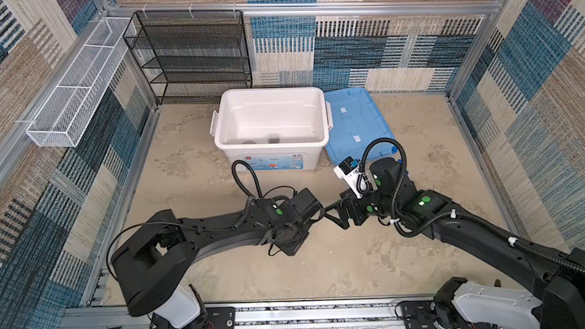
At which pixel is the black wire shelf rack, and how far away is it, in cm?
(183, 56), 112.2 cm
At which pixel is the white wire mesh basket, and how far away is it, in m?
(64, 117), 0.717 m
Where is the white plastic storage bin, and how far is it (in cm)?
(262, 128), 112.0 cm
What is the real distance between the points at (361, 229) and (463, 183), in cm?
48.7
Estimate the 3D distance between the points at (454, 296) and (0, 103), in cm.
98.6
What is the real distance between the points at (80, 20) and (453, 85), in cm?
128.7
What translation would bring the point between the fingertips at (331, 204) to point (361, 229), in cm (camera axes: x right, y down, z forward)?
5.7, 3.5, -9.1
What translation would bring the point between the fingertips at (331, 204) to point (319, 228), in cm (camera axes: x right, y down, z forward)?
-2.2, 9.8, 11.3
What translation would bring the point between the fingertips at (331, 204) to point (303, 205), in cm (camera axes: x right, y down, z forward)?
-7.9, -3.1, -13.4
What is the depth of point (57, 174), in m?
0.751
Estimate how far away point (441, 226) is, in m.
0.552
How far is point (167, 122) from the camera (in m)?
1.173
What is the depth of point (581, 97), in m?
0.719
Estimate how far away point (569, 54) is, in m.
0.749
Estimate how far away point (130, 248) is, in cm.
46.2
